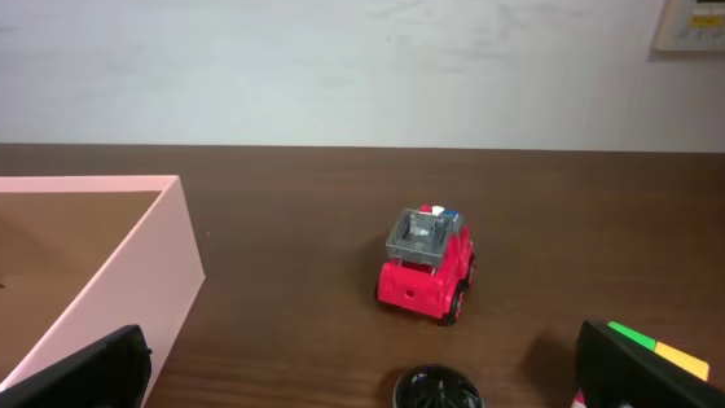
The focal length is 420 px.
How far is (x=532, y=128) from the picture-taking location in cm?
59.8

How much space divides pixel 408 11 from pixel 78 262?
0.46 m

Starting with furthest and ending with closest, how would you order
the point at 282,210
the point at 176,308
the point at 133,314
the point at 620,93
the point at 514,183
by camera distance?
the point at 620,93 > the point at 514,183 > the point at 282,210 > the point at 176,308 > the point at 133,314

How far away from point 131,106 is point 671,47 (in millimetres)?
743

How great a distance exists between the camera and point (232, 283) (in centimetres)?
36.3

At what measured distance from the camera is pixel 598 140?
602 mm

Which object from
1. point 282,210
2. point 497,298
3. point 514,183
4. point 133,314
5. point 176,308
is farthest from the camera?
point 514,183

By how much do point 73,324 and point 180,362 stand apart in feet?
0.37

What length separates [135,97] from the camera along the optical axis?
60.8cm

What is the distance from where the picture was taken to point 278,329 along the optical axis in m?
0.32

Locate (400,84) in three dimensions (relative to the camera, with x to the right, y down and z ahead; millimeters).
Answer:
(53, -165, 580)

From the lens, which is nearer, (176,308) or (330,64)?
(176,308)

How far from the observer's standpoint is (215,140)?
63.7 centimetres

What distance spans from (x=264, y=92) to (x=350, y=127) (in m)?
0.13

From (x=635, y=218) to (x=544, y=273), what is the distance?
0.518 feet

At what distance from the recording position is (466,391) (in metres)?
0.25

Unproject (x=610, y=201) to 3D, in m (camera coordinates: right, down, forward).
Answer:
(0.282, -0.003, 0.483)

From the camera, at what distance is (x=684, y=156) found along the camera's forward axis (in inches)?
23.16

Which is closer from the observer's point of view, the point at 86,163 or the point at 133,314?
the point at 133,314

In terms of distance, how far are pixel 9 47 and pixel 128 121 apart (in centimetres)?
18.5

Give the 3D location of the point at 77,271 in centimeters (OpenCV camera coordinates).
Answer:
(-25.1, 5.9, 36.2)

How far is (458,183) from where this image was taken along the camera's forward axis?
52.1cm

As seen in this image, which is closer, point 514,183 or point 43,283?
point 43,283
